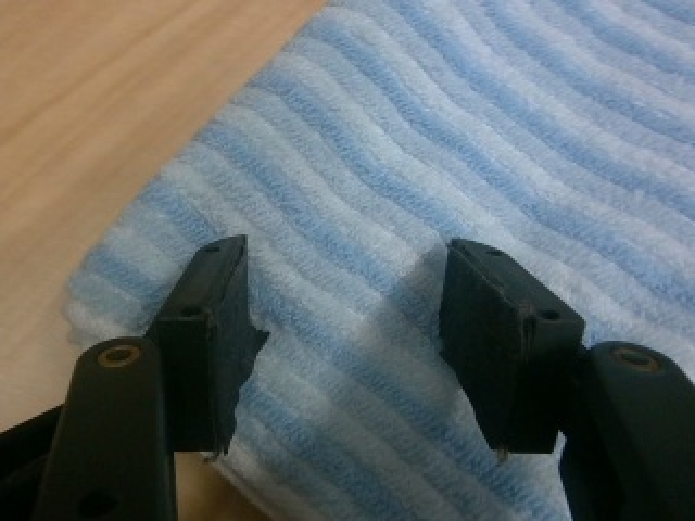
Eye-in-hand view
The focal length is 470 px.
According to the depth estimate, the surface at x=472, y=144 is twelve centimetres from the camera.
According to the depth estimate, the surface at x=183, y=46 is thirteen centimetres from the camera.
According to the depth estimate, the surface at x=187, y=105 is thirteen centimetres from the camera.
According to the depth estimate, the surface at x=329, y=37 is fourteen centimetres from the camera.
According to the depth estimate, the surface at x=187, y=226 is ten centimetres from the camera.
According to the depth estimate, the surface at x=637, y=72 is fourteen centimetres from the camera.
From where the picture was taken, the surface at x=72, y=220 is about eleven centimetres away.
